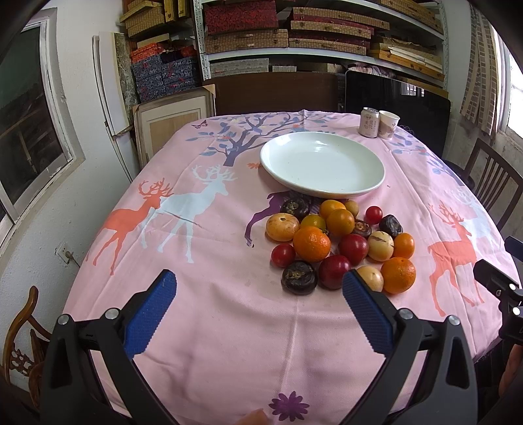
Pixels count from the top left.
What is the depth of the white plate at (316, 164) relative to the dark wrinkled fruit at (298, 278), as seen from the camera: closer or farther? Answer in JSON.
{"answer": "farther"}
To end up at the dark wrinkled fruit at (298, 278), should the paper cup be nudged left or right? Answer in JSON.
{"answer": "left"}
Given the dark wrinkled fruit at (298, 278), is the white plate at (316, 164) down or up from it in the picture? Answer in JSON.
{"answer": "up"}
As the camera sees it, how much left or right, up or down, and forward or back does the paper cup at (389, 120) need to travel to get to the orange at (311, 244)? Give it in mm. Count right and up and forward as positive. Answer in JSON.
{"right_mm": -344, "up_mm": -325, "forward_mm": -257}
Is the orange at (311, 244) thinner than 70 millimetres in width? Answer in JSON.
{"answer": true}
